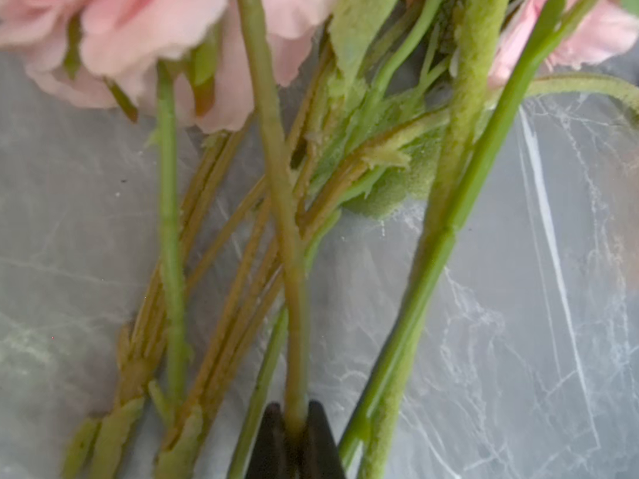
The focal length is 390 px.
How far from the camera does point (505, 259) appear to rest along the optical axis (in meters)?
0.154

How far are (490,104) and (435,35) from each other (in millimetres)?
27

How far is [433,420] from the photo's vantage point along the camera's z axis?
14.3cm

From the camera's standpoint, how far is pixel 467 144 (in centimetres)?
9.6

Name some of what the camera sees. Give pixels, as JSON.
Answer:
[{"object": "single stem", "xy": [283, 221]}]

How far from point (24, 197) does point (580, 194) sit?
0.641ft

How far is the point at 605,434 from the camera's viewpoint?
177 mm

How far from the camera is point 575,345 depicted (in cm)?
16.9

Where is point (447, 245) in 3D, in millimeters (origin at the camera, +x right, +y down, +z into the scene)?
(30, 1, 97)

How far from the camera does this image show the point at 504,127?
0.093 m

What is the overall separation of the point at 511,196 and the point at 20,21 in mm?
156

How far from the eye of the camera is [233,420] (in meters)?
0.116

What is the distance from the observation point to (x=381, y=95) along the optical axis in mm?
111

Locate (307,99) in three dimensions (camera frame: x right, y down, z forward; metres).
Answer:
(-0.003, -0.031, 0.090)

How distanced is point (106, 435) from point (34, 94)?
0.081 m

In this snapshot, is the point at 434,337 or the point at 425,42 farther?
the point at 434,337

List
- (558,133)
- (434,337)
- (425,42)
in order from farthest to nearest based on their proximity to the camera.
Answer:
(558,133), (434,337), (425,42)

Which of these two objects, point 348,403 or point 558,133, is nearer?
point 348,403
